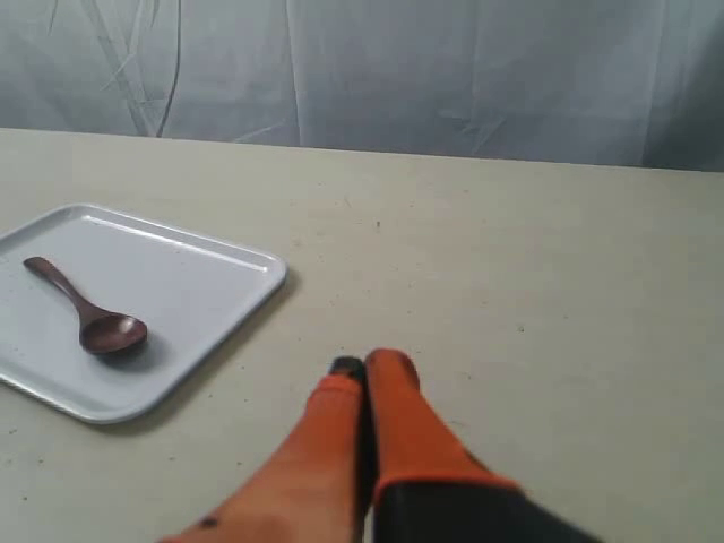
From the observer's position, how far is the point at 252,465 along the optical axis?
1.019 ft

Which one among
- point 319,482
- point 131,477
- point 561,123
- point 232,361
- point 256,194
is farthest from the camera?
point 561,123

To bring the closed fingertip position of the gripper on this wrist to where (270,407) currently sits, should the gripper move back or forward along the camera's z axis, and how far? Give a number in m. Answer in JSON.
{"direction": "forward", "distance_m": 0.224}

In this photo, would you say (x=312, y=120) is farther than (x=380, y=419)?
Yes

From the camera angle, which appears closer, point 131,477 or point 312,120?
point 131,477

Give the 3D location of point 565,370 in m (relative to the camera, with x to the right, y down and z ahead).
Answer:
(0.135, 0.081, 0.369)

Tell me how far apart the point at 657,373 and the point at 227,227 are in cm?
37.2

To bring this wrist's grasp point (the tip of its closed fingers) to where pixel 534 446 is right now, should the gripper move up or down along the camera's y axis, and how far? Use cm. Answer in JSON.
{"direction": "down", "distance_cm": 8.0}

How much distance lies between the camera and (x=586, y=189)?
23.25 inches

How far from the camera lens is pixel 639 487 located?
29.9cm

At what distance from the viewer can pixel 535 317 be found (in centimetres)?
41.5

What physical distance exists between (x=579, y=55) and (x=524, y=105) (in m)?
0.08

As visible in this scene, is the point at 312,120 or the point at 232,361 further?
the point at 312,120

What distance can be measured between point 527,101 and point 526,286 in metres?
0.36

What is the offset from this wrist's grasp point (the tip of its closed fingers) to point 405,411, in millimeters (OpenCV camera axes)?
(6, -7, -29)

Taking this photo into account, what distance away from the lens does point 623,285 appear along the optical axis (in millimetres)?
447

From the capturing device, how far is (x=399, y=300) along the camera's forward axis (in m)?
0.43

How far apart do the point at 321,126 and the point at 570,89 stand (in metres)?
0.33

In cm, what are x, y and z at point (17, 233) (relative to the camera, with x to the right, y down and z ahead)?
(-30.8, -1.3, 50.5)

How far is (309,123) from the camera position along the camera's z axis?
31.67 inches

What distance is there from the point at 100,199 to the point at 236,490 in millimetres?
388

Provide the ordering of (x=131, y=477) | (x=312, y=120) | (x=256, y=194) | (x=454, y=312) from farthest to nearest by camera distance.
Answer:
1. (x=312, y=120)
2. (x=256, y=194)
3. (x=454, y=312)
4. (x=131, y=477)

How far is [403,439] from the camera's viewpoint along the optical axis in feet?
0.27

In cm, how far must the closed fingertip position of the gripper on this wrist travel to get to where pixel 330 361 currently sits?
26.2

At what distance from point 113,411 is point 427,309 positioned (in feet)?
0.73

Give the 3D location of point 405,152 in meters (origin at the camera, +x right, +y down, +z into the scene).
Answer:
(0.064, -0.136, 0.794)

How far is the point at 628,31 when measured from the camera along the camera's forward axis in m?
0.65
